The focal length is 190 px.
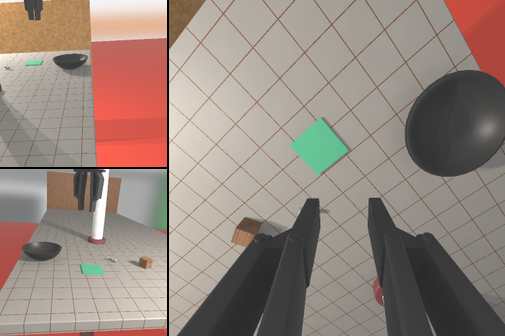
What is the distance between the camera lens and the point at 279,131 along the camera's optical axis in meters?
0.29

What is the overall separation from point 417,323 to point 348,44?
28.6 centimetres

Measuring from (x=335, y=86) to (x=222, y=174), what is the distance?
0.766 ft

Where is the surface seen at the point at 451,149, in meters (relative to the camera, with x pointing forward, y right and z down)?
(0.284, 0.178, -0.029)

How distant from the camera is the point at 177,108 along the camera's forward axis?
28.4 cm

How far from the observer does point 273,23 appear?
0.24 m

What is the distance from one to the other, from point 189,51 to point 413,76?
0.31 m

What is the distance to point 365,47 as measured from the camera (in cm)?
24.8

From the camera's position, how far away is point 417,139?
27.8 centimetres

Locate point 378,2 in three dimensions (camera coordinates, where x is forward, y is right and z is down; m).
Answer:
(0.231, 0.052, -0.206)

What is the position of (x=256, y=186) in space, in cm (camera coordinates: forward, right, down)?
(32.4, -13.6, 3.1)

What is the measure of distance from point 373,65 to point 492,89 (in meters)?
0.16

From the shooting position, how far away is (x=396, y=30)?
0.788 ft

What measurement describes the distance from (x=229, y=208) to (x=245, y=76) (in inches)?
8.75

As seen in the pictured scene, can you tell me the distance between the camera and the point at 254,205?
0.34 metres

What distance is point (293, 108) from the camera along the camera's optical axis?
278 millimetres

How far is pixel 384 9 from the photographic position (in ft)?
0.77
